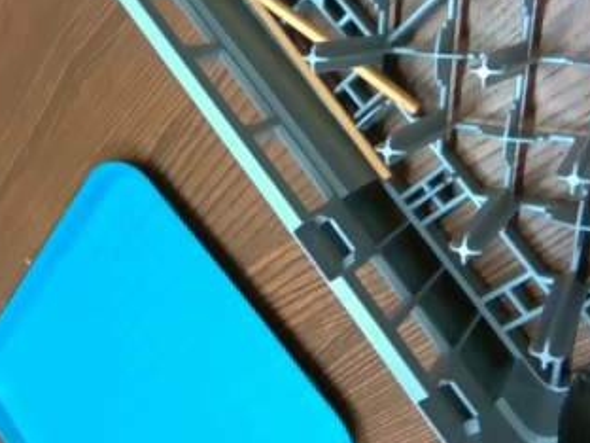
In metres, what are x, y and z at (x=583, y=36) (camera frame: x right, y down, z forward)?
(0.140, -0.090, 0.298)

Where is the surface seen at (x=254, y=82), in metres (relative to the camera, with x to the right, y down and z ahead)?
(-0.023, -0.078, 0.339)

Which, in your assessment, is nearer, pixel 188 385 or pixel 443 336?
pixel 443 336

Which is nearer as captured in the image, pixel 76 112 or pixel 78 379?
pixel 76 112

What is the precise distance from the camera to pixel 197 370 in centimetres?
50.7

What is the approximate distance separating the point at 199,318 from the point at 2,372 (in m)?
0.315

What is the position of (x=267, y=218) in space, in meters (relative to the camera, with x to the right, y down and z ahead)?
(-0.020, -0.003, 0.427)

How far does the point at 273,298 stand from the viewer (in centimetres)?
44.6

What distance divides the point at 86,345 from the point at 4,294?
0.125 meters

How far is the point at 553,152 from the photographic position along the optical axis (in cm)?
32.2

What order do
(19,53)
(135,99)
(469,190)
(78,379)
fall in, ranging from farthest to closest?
1. (78,379)
2. (19,53)
3. (135,99)
4. (469,190)

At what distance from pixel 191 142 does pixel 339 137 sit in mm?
134

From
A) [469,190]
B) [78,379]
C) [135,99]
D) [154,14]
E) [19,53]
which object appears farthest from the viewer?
[78,379]

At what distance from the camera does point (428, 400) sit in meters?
0.284

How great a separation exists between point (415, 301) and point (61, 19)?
358mm

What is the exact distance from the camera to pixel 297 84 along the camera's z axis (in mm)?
358

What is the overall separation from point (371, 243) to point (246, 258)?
0.149 metres

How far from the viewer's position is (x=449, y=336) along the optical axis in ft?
1.056

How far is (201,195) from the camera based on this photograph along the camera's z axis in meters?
0.453

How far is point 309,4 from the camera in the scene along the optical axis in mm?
348

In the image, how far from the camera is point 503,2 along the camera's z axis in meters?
0.310

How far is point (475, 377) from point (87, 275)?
0.359 metres

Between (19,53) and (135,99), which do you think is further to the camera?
(19,53)
